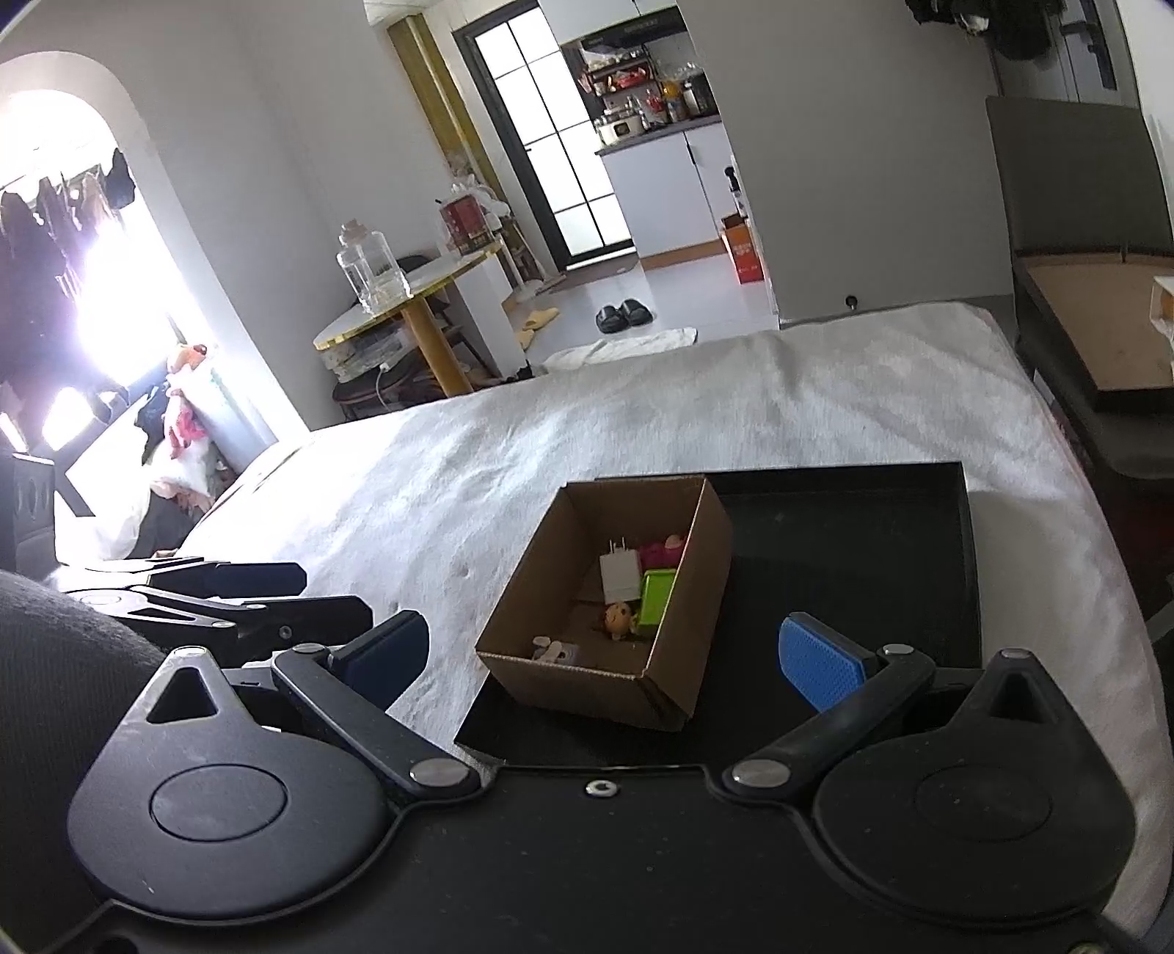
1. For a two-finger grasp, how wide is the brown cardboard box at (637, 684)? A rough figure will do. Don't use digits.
seven inches
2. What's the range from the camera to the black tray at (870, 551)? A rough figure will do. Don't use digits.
seventeen inches
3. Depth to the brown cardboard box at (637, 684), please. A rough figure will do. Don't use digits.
thirteen inches
